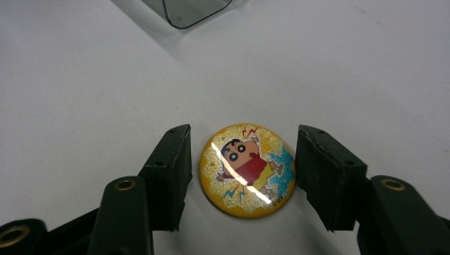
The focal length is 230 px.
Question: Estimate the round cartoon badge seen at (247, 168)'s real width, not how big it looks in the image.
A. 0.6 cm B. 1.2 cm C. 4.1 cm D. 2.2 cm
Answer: C

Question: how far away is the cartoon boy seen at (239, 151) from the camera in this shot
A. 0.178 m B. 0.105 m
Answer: B

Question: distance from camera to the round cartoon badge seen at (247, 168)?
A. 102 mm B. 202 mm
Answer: A

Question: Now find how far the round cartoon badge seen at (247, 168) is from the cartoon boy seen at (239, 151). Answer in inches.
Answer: 0.3 in

